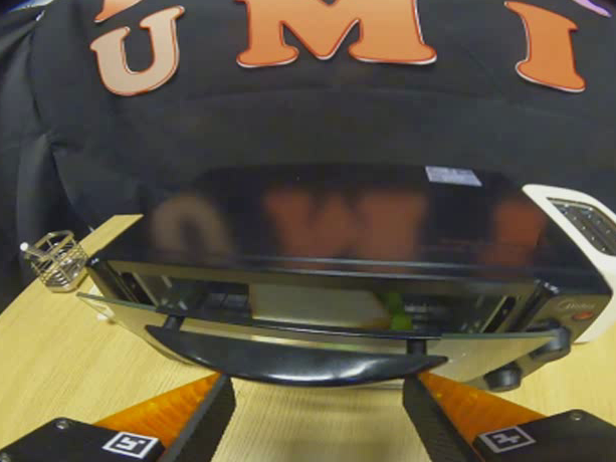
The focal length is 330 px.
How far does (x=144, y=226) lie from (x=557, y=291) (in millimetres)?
292

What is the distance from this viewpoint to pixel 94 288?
47.2 cm

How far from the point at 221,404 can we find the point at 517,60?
2.356 feet

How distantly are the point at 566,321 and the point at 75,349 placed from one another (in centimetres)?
53.1

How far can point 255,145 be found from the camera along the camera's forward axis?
0.68 metres

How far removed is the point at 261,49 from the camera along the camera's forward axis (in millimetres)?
556

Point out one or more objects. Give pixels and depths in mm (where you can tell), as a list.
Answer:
- black toaster oven [359,224]: 215 mm
- wooden table [7,364]
- pale tray [309,303]
- small wire basket [58,259]
- white pop-up toaster [600,244]

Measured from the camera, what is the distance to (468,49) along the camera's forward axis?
1.550 ft

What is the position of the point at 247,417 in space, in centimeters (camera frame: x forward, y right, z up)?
(25.3, -5.7, -19.4)

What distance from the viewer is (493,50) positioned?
0.46 meters

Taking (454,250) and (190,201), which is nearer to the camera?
(454,250)

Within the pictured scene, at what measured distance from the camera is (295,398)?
268 mm

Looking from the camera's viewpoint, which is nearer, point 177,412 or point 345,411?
point 177,412

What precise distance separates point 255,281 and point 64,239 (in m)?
0.53

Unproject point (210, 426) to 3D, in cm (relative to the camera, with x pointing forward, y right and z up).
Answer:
(9.9, -3.8, -8.3)

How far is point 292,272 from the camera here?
0.17 metres

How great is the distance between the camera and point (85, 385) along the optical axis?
0.29 m

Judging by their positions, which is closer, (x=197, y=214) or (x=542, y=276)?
(x=542, y=276)
